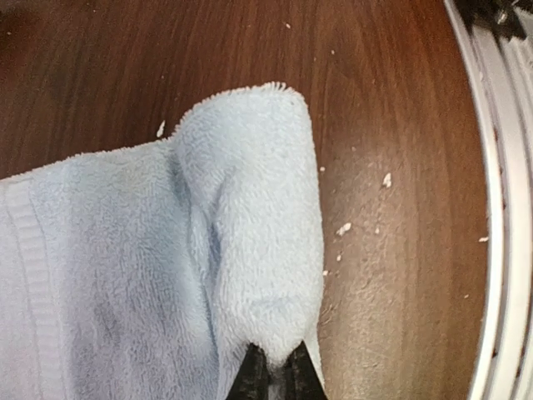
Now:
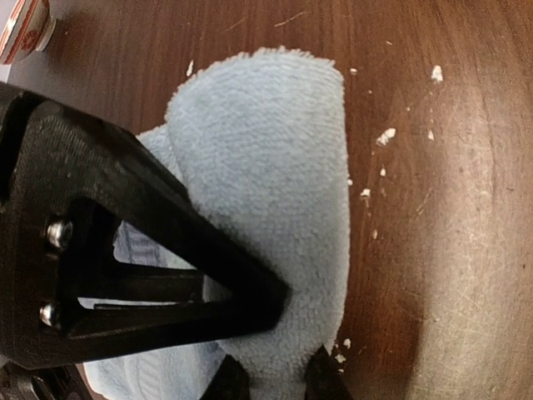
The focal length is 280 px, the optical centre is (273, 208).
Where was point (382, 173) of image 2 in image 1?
[338, 259]
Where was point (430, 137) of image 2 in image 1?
[377, 231]
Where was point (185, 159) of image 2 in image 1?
moved
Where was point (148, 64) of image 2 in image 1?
[110, 108]
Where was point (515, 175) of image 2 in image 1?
[435, 259]
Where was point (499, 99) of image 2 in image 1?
[429, 203]
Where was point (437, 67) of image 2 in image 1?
[388, 175]
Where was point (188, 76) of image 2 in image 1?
[158, 136]
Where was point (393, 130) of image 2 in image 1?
[349, 224]
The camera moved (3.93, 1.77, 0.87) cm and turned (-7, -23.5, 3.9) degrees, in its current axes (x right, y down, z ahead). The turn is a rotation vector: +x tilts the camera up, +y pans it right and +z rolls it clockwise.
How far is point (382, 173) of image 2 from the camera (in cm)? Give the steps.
Match in image 1: (338, 259)
Lens distortion: too large to triangulate
Depth ≈ 9.6 cm
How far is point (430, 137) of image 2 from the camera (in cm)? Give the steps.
Match in image 1: (377, 231)
Lens distortion: too large to triangulate
Depth ≈ 8.8 cm
